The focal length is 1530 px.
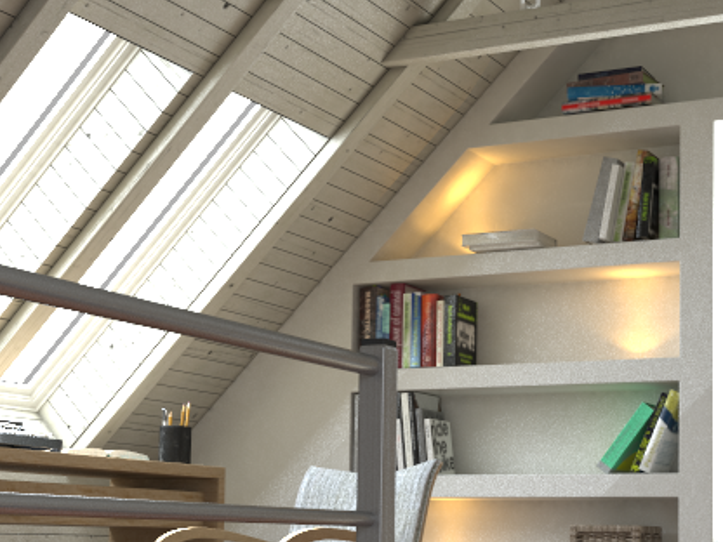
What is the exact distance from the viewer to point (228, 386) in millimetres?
4866

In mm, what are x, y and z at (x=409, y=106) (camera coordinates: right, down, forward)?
(138, -459, 4408)

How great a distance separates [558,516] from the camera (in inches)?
176

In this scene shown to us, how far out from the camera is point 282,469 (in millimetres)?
4726

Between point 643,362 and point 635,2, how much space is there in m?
0.99

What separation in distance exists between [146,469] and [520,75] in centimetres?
160

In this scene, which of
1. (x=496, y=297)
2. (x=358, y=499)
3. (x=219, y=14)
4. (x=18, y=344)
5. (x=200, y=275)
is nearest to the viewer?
(x=358, y=499)

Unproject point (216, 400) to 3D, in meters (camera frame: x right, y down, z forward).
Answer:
(-0.46, 0.41, 4.88)

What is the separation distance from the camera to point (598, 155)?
461 centimetres

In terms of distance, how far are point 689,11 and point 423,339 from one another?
1.33m

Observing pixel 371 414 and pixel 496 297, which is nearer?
pixel 371 414

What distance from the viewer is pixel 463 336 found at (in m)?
4.59

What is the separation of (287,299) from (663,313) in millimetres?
1142

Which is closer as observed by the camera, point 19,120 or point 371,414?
point 371,414

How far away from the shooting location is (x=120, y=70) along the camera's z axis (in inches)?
150

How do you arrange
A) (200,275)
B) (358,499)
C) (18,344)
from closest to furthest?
(358,499) → (18,344) → (200,275)

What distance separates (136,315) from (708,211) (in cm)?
312

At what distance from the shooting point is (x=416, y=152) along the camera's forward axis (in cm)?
459

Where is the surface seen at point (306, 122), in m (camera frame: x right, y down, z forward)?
(-0.14, -0.39, 4.14)

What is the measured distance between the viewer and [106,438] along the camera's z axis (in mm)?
4536

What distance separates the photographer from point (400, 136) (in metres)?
4.48

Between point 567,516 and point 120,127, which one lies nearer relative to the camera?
point 120,127

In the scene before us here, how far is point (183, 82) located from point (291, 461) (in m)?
1.45
